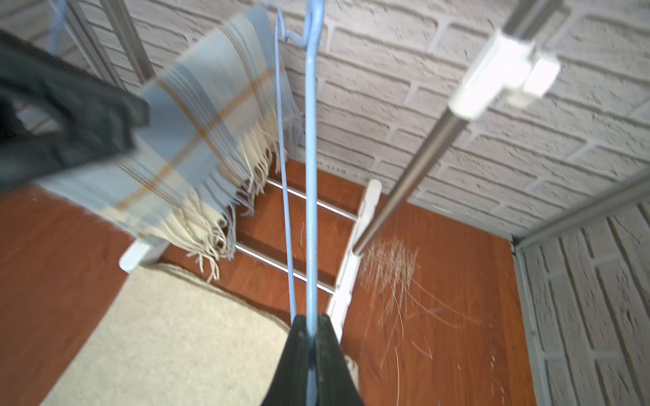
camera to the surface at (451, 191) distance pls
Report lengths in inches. About 22.0 in.
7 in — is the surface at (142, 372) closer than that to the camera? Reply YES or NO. NO
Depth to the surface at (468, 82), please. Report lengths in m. That's 0.160 m.
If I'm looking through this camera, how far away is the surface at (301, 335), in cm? Depth: 8.2 cm.
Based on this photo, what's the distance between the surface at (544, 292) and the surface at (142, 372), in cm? approx 78.6 cm
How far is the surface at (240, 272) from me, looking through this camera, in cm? Roughly 46.5 cm.
